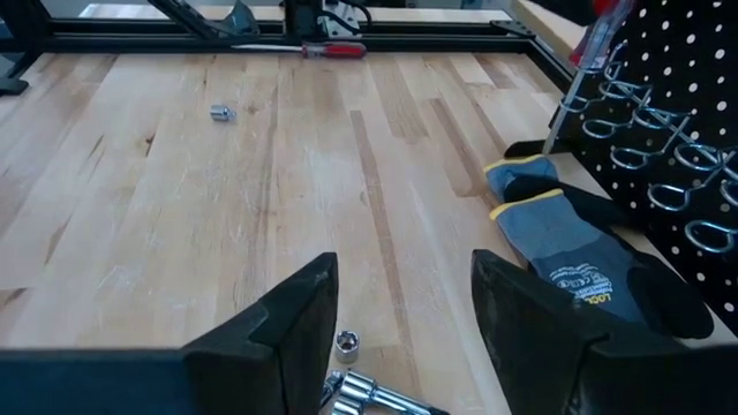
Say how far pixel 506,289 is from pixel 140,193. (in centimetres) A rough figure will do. 36 cm
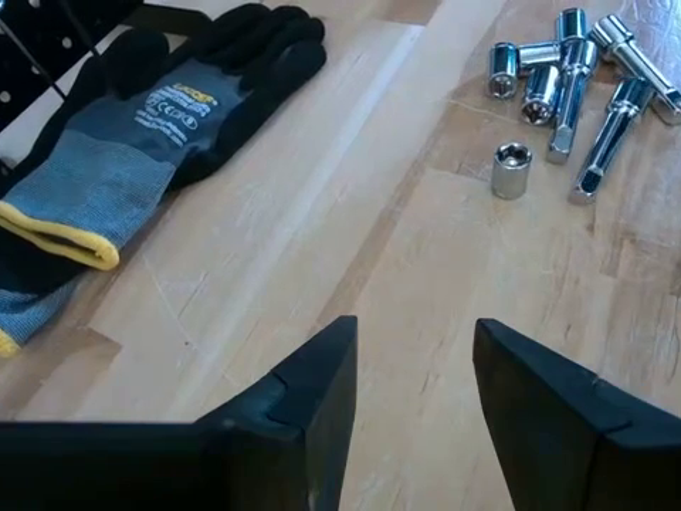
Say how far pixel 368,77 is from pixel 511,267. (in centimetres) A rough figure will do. 15 cm
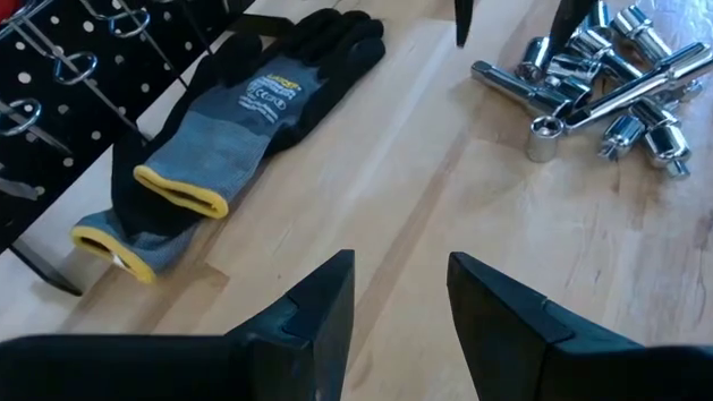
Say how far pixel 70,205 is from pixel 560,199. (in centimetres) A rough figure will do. 34 cm
